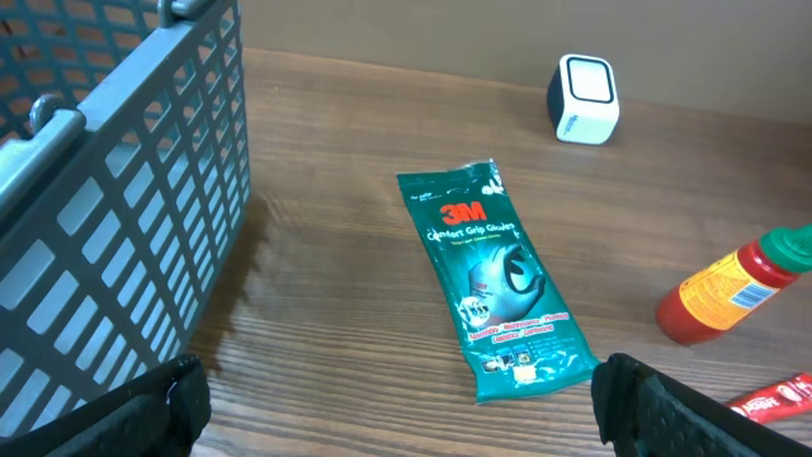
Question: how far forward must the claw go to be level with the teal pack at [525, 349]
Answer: about 232 mm

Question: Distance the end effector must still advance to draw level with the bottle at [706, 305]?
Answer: about 256 mm

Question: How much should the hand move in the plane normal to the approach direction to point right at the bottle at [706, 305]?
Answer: right: 292 mm, down: 170 mm

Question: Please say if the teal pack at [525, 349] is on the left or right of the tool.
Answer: right

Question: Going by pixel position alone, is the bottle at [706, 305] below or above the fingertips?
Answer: above

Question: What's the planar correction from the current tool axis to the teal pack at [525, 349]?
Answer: right: 113 mm, down: 204 mm

